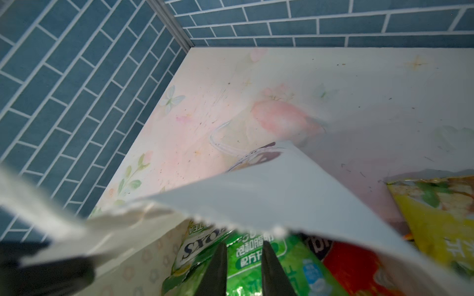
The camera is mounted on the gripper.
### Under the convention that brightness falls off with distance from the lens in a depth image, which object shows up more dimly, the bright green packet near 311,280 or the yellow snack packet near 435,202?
the yellow snack packet

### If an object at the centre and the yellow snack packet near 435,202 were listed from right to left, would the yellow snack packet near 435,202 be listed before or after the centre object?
before

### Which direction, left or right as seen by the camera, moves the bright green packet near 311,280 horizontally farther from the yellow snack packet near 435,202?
left

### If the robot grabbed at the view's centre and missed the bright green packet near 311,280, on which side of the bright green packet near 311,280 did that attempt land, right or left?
left

